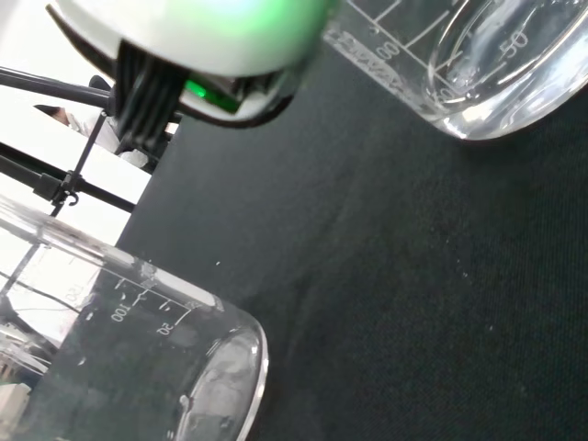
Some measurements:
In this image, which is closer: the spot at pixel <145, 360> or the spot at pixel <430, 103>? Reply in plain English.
The closer one is the spot at pixel <430, 103>.
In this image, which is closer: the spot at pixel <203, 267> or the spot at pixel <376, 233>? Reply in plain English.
The closer one is the spot at pixel <376, 233>.
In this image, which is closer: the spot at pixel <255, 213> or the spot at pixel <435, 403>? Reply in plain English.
The closer one is the spot at pixel <435, 403>.
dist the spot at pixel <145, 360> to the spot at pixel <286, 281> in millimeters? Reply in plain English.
About 57 mm.
